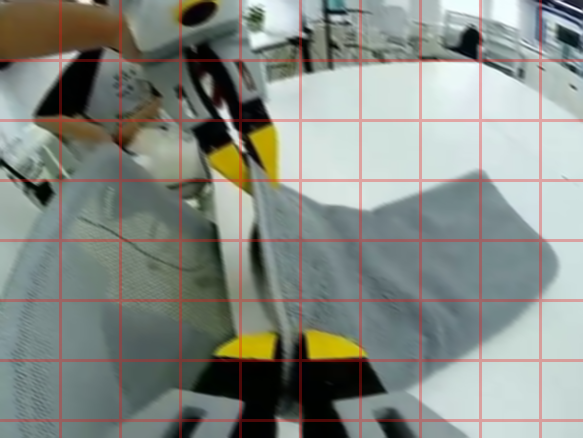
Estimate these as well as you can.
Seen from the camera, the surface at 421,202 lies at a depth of 11.0 inches.
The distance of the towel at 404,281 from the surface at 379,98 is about 18.5 inches.
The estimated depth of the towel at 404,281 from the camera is 8.6 inches.
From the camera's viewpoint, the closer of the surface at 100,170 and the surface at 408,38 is the surface at 100,170.
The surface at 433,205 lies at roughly 10.8 inches from the camera.
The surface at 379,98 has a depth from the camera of 20.9 inches.
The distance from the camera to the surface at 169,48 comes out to 5.3 inches.
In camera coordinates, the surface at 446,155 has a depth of 14.0 inches.
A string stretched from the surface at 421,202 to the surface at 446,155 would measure 5.8 inches.
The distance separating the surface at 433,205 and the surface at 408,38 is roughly 139.3 inches.
